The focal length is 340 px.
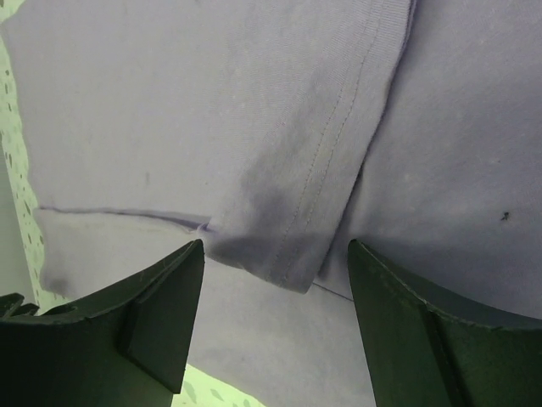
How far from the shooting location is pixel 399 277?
9.8 cm

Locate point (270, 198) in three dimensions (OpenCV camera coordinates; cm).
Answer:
(0.0, -0.2, 16.3)

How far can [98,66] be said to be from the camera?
290 mm

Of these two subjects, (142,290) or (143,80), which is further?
(143,80)

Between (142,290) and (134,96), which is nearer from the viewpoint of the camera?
(142,290)

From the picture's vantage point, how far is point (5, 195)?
60.5 cm

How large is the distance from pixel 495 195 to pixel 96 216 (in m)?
0.351

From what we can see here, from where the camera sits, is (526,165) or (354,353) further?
(354,353)

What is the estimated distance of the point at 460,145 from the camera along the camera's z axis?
11.6 centimetres

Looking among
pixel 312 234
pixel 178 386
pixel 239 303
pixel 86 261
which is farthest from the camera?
pixel 86 261

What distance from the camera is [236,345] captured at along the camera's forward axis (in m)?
0.224

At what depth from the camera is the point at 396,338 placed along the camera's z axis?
88 mm

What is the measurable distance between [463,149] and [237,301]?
0.157 m

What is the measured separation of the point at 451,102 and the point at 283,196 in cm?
8.0

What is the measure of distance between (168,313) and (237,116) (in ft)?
0.389

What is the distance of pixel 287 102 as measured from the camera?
0.532 feet

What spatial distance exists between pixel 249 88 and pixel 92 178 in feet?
0.781

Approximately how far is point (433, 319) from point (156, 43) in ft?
0.772

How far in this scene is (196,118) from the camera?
0.211m

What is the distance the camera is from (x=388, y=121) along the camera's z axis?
13.2 cm

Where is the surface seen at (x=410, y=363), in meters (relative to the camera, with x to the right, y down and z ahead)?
(0.034, 0.039, 0.079)

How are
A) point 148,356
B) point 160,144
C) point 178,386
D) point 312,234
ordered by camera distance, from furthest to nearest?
1. point 160,144
2. point 312,234
3. point 178,386
4. point 148,356

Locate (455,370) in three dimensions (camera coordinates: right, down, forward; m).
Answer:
(0.034, 0.031, 0.059)
